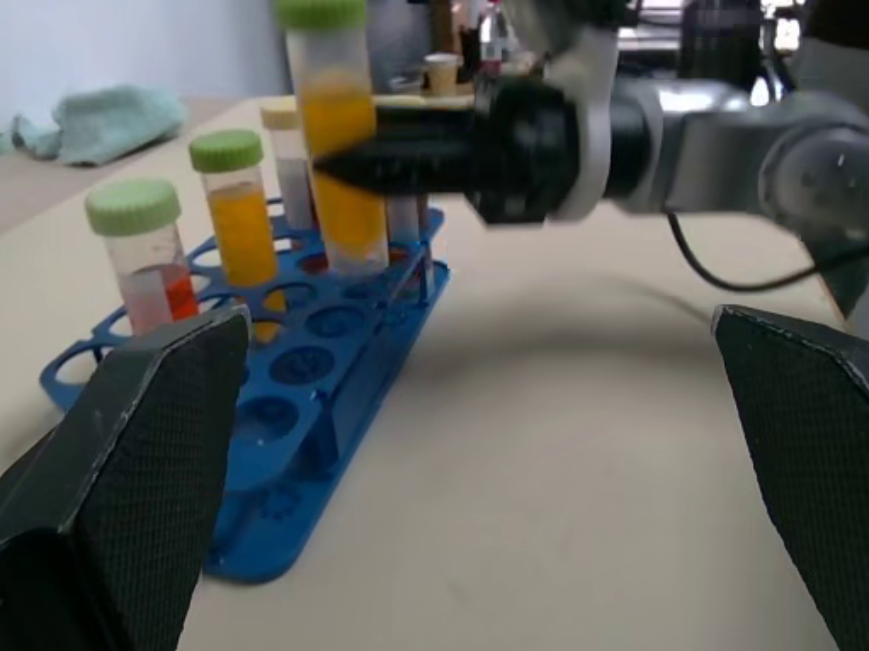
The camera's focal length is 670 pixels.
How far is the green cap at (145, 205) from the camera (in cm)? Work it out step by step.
Actual size ≈ 3.4 cm
Edge pixels: (87, 215), (177, 200)
Size in pixels = √((177 − 87)² + (215 − 200)²) = 91 px
Distance from the camera = focal length × actual size / size in pixels = 670 × 3.4 / 91 = 25.0 cm
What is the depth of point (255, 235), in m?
0.341
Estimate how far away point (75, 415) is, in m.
0.067
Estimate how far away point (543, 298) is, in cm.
40.1
